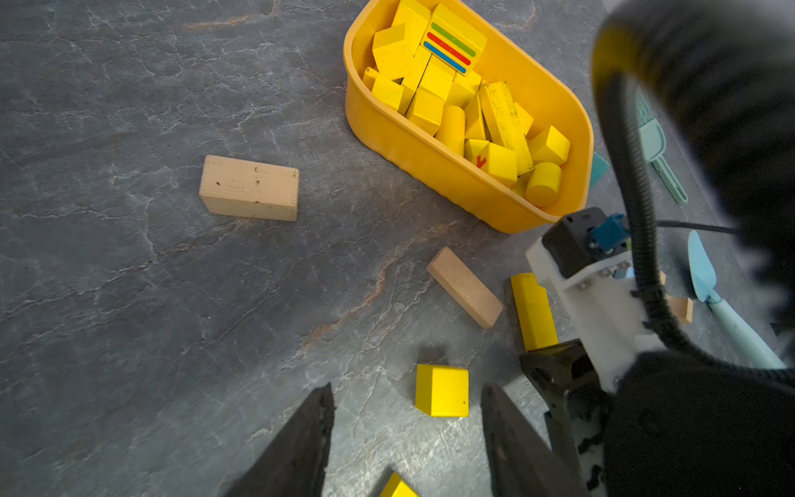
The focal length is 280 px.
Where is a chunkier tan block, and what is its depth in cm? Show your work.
Pixel: (249, 190)
Endpoints: (246, 217), (254, 161)
Span in the image = sqrt((254 - 246)^2 + (217 - 161)^2) = 57 px
True span ≈ 3.9 cm
Distance from the camera = focal length * true span / span in the image = 280 * 3.9 / 57 = 19.2 cm
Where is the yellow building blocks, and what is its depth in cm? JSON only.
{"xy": [452, 98], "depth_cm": 29.5}
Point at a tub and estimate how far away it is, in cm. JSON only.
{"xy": [434, 163], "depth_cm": 23.3}
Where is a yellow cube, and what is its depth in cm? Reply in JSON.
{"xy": [441, 389], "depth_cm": 19.9}
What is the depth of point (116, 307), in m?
0.174
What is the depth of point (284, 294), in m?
0.209
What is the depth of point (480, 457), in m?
0.227
